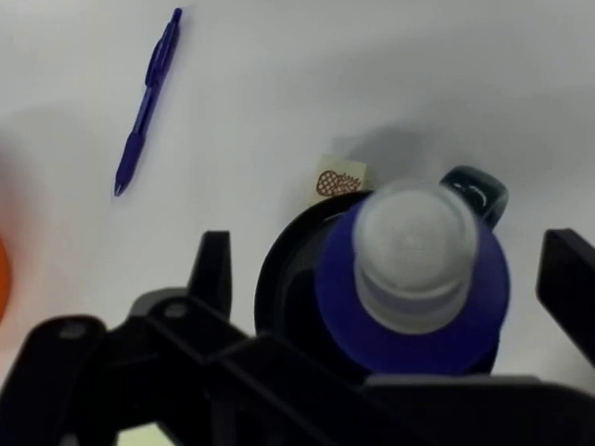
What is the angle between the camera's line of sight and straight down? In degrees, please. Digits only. 21
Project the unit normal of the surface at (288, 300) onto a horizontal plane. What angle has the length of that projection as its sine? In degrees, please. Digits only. 38
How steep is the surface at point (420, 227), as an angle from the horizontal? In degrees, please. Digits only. 13
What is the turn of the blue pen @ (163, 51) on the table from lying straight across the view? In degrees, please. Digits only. 74
